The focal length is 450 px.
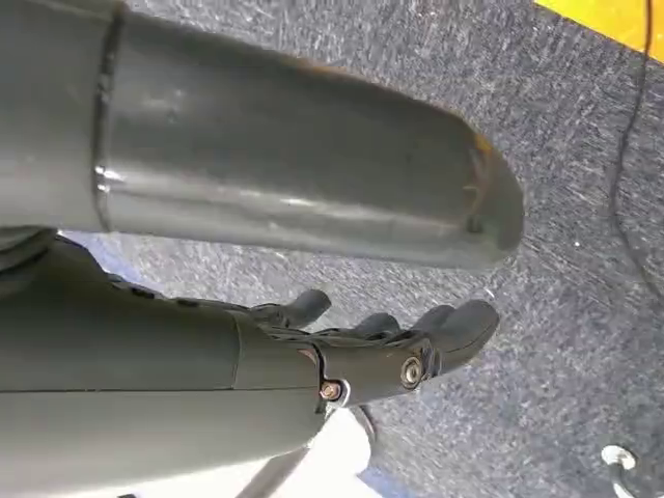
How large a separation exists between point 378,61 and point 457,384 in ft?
1.94

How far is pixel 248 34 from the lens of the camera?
2.464 ft

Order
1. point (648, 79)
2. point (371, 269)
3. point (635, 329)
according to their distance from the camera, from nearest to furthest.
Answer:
point (648, 79)
point (635, 329)
point (371, 269)

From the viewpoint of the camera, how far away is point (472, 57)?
1.866 ft

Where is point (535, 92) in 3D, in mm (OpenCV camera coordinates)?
(256, -197, 543)

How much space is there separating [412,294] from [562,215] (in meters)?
0.30

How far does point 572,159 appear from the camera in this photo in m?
0.55

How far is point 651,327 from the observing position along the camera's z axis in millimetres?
584

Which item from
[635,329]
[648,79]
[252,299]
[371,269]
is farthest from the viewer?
[252,299]

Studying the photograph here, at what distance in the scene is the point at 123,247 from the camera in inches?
51.36

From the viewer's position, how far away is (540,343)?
69.7cm

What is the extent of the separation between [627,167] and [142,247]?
1134mm

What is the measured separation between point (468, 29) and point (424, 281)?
0.40 m

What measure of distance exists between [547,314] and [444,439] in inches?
16.14

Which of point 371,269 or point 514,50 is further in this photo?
point 371,269

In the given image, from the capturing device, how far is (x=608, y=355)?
63.9cm

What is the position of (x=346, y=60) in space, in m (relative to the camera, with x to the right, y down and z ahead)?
(0.022, -0.282, 0.674)

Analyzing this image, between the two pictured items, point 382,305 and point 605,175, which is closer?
point 605,175

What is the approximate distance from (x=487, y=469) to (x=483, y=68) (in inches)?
30.52

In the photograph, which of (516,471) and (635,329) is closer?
(635,329)

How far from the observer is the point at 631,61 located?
18.58 inches

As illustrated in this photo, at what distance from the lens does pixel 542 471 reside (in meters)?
0.81

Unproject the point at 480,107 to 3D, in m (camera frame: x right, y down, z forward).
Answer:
(0.201, -0.191, 0.590)
